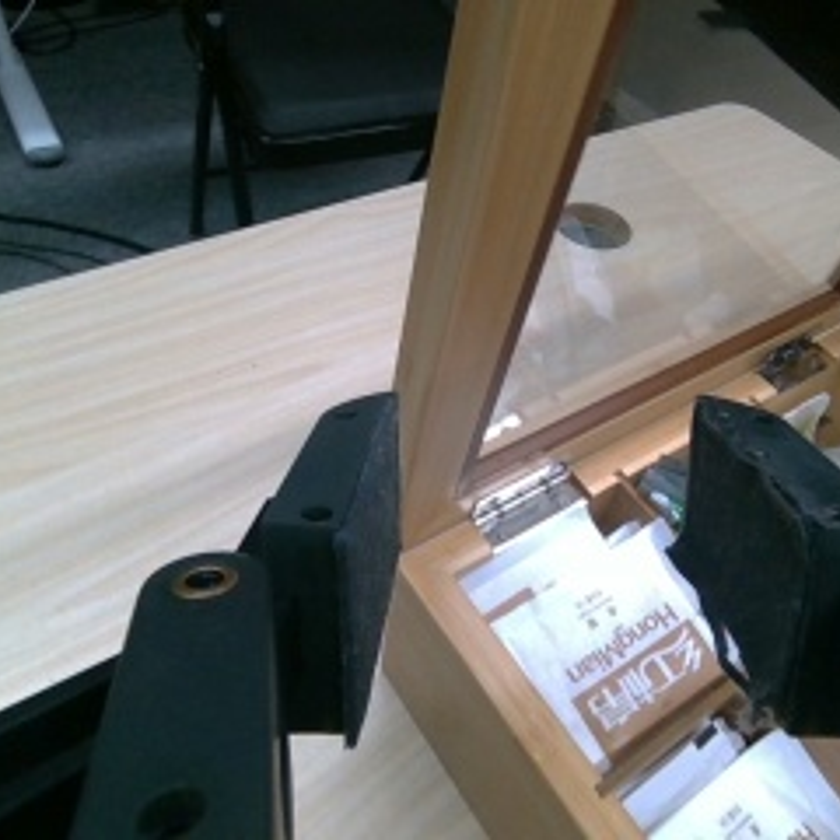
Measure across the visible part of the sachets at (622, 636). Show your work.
Physical span ≈ 6.3 cm
Edge pixels: (541, 527), (674, 707)
Span in pixels = sqrt((674 - 541)^2 + (707 - 527)^2) = 224 px
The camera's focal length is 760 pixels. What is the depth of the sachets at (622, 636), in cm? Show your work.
Depth = focal length * physical span / span in pixels = 760 * 6.3 / 224 = 21.4 cm
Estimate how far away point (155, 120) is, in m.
1.608
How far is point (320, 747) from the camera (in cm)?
25.0
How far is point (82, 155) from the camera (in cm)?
148.9
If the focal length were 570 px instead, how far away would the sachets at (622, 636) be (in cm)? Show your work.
Depth = focal length * physical span / span in pixels = 570 * 6.3 / 224 = 16.0 cm
